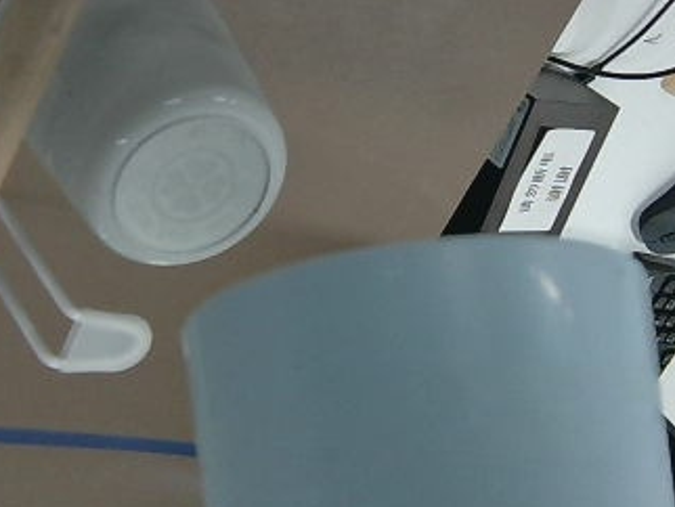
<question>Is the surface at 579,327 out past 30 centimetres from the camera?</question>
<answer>No.</answer>
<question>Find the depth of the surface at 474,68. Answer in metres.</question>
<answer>Around 0.503 metres.</answer>
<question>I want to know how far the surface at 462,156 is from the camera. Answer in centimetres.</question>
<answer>Around 53.6 centimetres.</answer>
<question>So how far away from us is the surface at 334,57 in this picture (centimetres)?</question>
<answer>Around 45.6 centimetres.</answer>
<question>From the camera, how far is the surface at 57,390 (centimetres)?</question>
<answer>Around 49.3 centimetres.</answer>
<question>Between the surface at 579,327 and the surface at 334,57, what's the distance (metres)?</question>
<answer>Around 0.354 metres.</answer>
